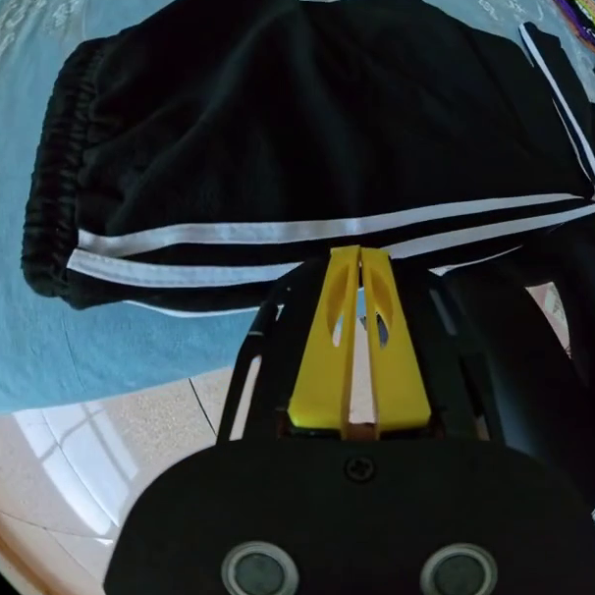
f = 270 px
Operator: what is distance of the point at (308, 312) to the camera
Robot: Roughly 9.3 centimeters
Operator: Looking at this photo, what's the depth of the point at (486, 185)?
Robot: Roughly 21.5 centimeters
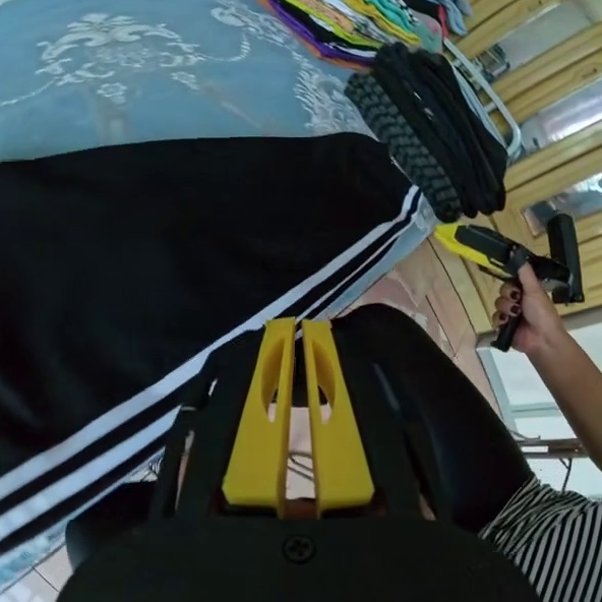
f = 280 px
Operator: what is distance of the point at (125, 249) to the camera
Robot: Roughly 21.9 centimeters
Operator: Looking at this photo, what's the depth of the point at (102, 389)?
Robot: Roughly 16.9 centimeters
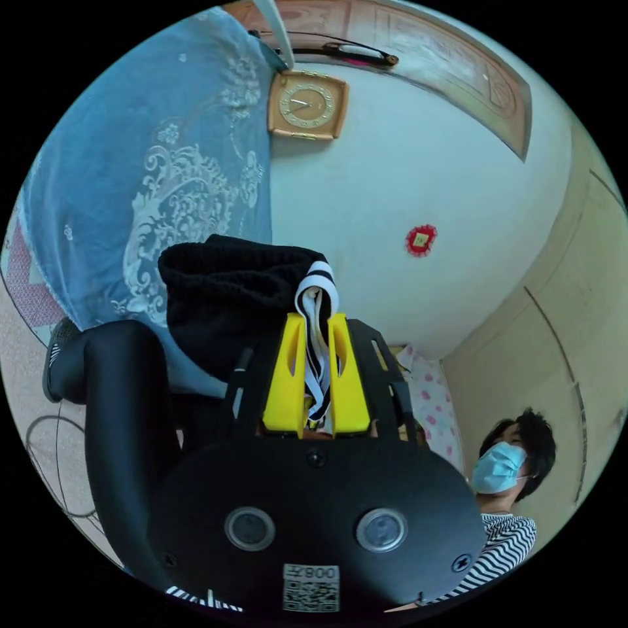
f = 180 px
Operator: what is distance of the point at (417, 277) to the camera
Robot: Roughly 146.7 centimeters
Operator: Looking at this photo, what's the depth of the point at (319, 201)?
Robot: Roughly 101.9 centimeters
